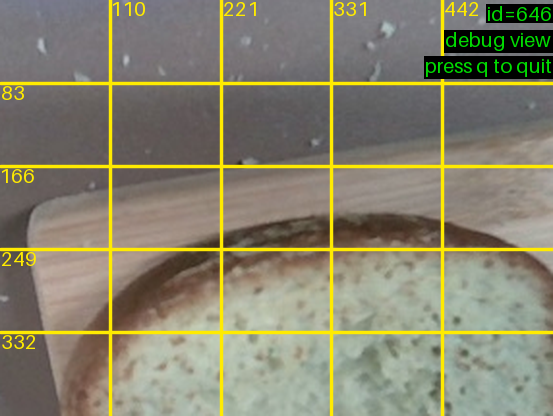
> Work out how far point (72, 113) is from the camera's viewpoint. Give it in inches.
Around 5.8 inches
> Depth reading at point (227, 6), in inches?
Around 6.0 inches
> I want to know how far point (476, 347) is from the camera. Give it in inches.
Around 5.7 inches
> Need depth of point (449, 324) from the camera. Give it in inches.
Around 5.6 inches
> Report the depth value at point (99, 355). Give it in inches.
Around 5.2 inches
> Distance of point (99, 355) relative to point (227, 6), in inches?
Around 2.8 inches
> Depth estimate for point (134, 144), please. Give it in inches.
Around 6.0 inches
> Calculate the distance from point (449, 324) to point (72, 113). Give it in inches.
Around 3.3 inches
